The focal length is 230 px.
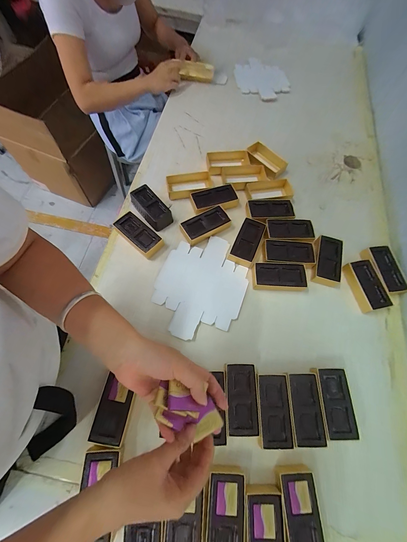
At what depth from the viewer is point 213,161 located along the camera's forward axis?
66.4 centimetres

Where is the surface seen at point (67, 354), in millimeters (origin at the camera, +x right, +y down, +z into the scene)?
(-269, 165, 451)

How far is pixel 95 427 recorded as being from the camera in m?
0.375

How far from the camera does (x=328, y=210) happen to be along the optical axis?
60.4 centimetres

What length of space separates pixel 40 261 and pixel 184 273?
283mm

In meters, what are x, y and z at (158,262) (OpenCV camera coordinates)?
(-0.104, -0.021, 0.528)

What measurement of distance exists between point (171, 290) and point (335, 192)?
496mm

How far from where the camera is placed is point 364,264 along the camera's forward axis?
52.0 centimetres

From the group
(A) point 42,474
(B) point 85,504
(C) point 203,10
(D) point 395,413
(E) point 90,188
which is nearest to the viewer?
(B) point 85,504

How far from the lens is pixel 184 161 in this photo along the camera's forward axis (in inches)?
25.61

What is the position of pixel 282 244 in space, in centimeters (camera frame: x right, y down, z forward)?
(18.4, -6.2, 53.0)

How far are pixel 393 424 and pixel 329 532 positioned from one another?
0.213m

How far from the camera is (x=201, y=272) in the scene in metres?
0.520

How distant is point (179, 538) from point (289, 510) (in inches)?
6.61

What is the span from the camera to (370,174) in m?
0.652

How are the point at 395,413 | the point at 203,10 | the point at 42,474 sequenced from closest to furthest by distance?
the point at 42,474 → the point at 395,413 → the point at 203,10

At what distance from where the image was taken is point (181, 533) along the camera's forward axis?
0.334 metres

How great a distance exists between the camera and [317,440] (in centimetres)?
38.4

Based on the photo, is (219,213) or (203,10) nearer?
(219,213)

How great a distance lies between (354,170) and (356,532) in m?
0.784

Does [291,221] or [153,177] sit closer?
[291,221]

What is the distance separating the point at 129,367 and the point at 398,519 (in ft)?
1.702

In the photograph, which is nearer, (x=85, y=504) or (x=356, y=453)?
(x=85, y=504)
